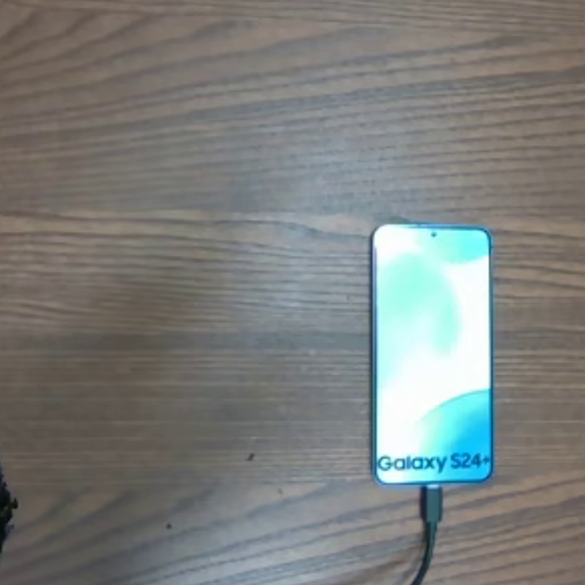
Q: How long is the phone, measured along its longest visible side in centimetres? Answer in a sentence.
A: Judging from the image, the phone is about 15.7 cm long.
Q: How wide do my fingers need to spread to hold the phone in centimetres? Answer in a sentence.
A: For the phone, the width is 7.4 cm.
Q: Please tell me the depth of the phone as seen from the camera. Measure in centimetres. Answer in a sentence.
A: The phone sits 40.1 cm from the camera.
